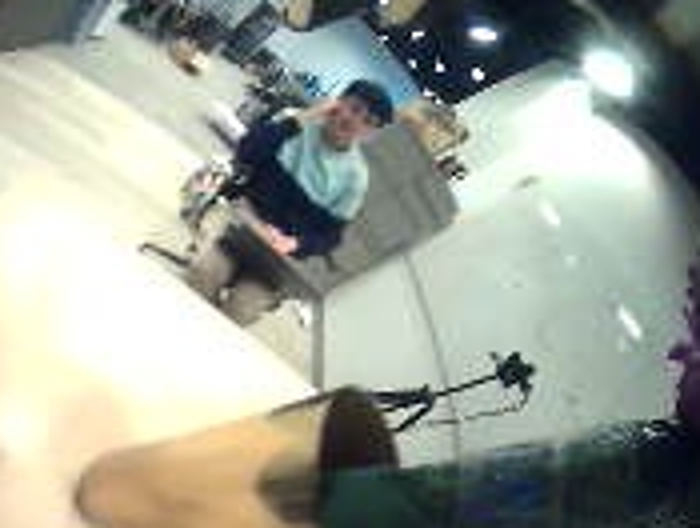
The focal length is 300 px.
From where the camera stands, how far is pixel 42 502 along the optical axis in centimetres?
10.0

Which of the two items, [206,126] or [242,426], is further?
[206,126]

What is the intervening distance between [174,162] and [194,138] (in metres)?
0.68

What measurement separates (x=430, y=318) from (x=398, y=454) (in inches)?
76.27

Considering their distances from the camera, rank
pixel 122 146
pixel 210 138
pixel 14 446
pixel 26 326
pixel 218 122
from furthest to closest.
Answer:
pixel 218 122, pixel 210 138, pixel 122 146, pixel 26 326, pixel 14 446

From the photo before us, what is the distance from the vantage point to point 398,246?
2.62m

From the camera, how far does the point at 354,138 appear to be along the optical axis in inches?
48.42

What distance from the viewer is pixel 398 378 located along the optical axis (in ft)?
5.95

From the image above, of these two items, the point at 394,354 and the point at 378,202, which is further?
the point at 378,202

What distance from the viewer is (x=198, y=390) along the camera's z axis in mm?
345

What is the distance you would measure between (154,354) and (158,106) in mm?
2935

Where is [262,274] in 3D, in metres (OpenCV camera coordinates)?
(-0.271, 0.025, 0.957)

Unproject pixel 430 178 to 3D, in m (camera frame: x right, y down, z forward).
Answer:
(0.585, -0.608, 2.300)

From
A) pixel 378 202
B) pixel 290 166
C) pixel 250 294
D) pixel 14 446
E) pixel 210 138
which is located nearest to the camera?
pixel 14 446

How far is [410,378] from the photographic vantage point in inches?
69.96

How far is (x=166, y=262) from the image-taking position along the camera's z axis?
141.8 cm

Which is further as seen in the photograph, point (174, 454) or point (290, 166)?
point (290, 166)

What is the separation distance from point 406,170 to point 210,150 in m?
1.70

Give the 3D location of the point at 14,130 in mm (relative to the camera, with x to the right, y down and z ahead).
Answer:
(-1480, -911, 902)

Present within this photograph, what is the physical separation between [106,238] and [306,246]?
0.97m

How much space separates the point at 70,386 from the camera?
0.19 metres

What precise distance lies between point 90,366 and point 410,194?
7.633 ft

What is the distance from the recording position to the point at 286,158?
4.085 feet
